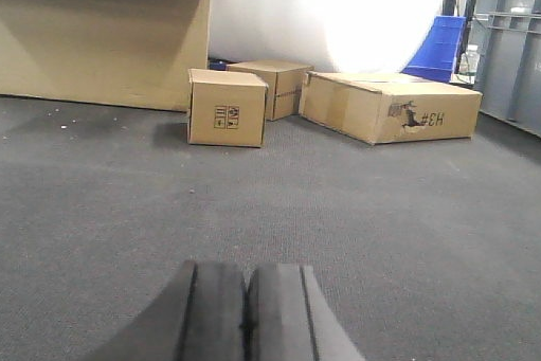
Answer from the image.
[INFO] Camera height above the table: 8.3 inches
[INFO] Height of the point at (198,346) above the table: 6.2 inches
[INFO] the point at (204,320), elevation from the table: 6.2 inches
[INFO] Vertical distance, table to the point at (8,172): 0.0 inches
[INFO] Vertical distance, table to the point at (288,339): 6.2 inches
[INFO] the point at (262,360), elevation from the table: 6.2 inches
